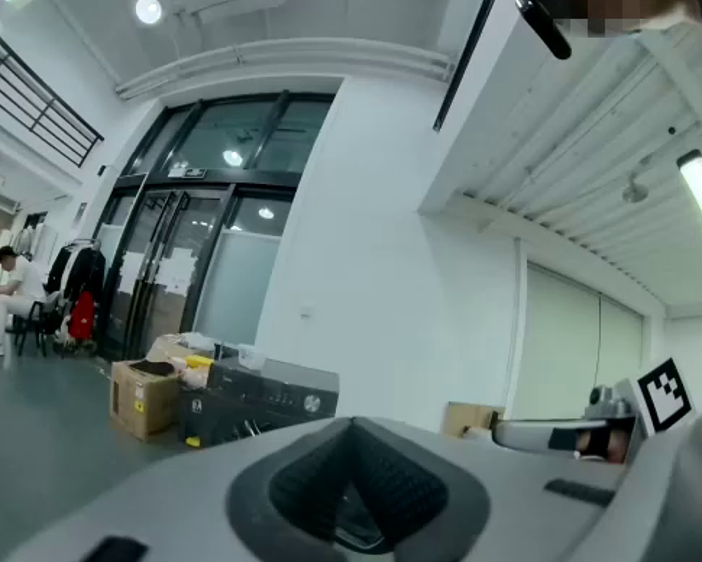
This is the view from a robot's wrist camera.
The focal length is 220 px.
Give me the range from the camera to the spot at (327,109). I need it in m. Number only. Answer: 3.08
Measure how far the spot at (458,204) and the spot at (500,236) are from each other. I need it in m. Number only. Answer: 0.59
Need to know the nearer one: the spot at (262,249) or the spot at (180,359). Answer: spot at (180,359)
Looking at this photo, is the spot at (229,222) or the spot at (458,204) farther from where the picture was taken? Answer: spot at (229,222)
Depth reading at the spot at (220,183), in m? Number only. Answer: 2.46
So how far away from us is the spot at (500,236) in this picture, in m? Number only. Answer: 2.06
Estimate the distance that separates the spot at (180,359) and the spot at (262,249). I need it in m. Number only. Answer: 1.37
